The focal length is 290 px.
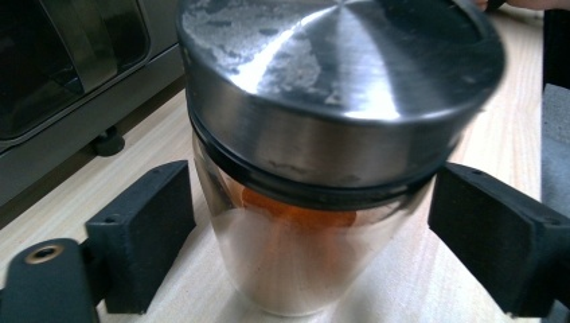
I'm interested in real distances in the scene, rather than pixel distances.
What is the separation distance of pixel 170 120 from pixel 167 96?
1.9cm

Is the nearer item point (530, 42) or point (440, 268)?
point (440, 268)

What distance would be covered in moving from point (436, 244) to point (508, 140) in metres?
0.086

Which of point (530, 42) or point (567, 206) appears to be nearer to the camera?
point (567, 206)

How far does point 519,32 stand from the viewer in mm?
235

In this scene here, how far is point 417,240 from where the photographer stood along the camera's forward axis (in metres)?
0.114

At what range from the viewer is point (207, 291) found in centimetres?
9.6

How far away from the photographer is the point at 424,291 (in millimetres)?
101

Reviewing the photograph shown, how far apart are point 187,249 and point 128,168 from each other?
51 millimetres

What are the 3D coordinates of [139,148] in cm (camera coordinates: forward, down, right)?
(13.6, -0.6, -6.8)

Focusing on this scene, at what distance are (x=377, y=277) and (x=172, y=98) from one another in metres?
0.135

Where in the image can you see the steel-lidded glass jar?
(323, 135)

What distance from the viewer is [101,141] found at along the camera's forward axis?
12.6 centimetres

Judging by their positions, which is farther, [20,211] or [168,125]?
[168,125]

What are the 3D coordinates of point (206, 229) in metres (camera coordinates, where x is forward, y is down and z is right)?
(0.102, 0.024, -0.027)

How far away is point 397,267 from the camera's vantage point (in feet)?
0.350

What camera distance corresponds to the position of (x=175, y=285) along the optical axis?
0.096 meters

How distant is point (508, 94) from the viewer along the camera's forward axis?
180mm
